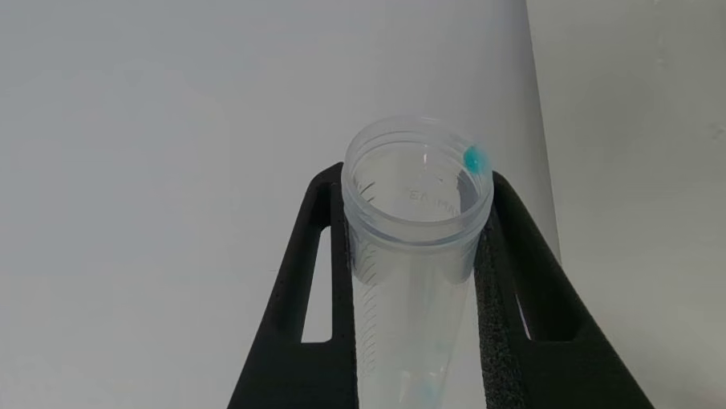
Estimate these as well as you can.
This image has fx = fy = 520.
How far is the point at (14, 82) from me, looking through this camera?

329mm.

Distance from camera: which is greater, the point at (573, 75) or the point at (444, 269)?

The point at (573, 75).

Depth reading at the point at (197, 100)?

357mm.

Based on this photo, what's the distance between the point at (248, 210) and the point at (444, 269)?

264mm.

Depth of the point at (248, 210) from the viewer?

358mm.

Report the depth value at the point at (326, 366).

77mm.

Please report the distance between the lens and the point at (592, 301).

378mm.

